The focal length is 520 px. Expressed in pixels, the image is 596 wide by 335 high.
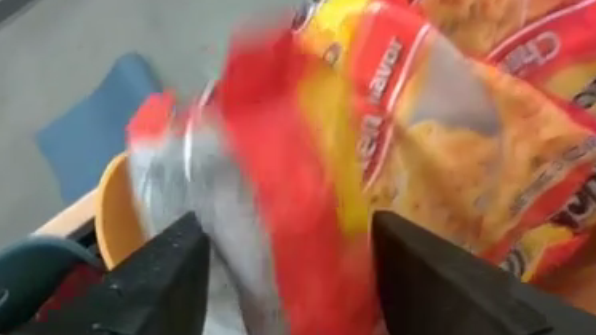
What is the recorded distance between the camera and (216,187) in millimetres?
92

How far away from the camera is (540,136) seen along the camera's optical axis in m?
0.13

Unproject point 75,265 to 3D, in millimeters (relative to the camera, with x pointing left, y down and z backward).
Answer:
(84, 37, -190)

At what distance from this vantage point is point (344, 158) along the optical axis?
0.09 m

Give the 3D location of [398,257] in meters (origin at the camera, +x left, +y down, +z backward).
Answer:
(-0.017, 0.016, -0.093)

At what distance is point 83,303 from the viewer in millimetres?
65

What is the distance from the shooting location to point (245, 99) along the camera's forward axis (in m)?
0.09

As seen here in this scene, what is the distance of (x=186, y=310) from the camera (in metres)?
0.08

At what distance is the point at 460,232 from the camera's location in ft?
0.48

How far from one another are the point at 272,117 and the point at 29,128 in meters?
1.35

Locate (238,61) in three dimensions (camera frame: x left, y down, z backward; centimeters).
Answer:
(1.0, -1.8, -8.5)

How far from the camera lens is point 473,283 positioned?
0.08 metres

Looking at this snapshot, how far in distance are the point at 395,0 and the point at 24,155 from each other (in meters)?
1.29

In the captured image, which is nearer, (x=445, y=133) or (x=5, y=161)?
(x=445, y=133)

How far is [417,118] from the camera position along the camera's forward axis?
143mm

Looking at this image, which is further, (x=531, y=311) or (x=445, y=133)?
(x=445, y=133)

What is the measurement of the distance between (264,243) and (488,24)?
12.8 centimetres

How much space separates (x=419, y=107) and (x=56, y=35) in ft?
4.57

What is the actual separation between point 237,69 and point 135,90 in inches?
45.37

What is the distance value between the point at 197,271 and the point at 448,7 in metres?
0.14

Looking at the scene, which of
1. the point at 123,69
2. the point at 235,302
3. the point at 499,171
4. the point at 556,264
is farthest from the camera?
the point at 123,69

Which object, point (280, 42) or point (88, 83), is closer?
point (280, 42)

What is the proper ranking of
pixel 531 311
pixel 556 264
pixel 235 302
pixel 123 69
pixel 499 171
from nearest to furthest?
pixel 531 311
pixel 235 302
pixel 499 171
pixel 556 264
pixel 123 69
